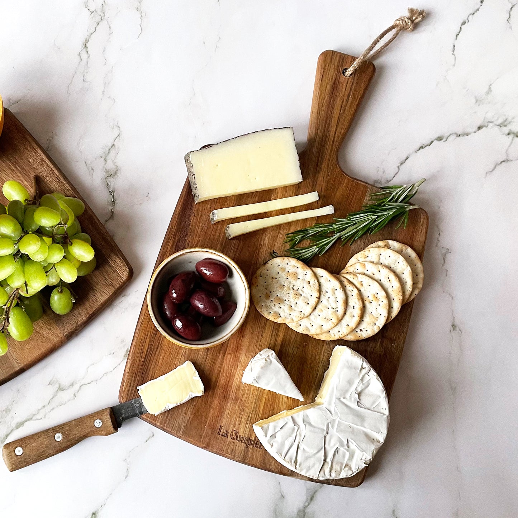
What's the distance from my viewpoint to the jute hanging loop in millimetres?
563 millimeters
Report the depth value at the small ceramic bowl. Use millimetres.
509 millimeters
So how far away from us is the round cracker seen at [285, 290] in this picture in millimetres?
522 millimeters
I'd like the distance from the camera to the sliced cheese stick seen at [274, 221]. Use millimetres.
531 millimeters
How far is the rosemary sprig from me, looking through this camera in millimetres?
529 millimeters
I need the actual distance from the small ceramic bowl seen at [188, 265] to the jute hanging loop seen at [396, 29], not the on-screen one. Use millimetres.
284 millimeters
I need the actual distance from the rosemary sprig seen at [356, 222] to the sliced cheese stick seen at [274, 221], not the on-screen one. Use millimetres.
69 millimeters
